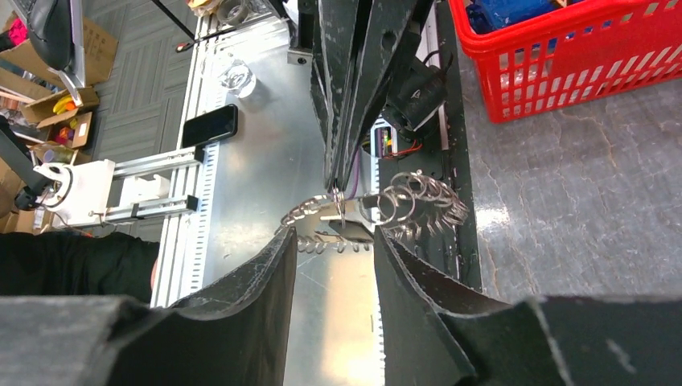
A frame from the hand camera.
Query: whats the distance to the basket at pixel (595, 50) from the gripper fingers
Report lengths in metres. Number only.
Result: 0.390
